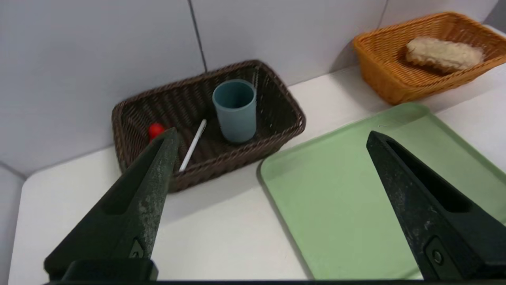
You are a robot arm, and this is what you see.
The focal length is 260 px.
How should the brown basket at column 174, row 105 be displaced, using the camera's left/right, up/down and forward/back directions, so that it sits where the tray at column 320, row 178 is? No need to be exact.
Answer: 11 inches right / 5 inches down / 1 inch back
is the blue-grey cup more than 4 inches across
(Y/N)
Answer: N
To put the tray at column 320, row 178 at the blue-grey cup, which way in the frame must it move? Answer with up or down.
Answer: Up
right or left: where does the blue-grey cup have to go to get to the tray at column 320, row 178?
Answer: Right
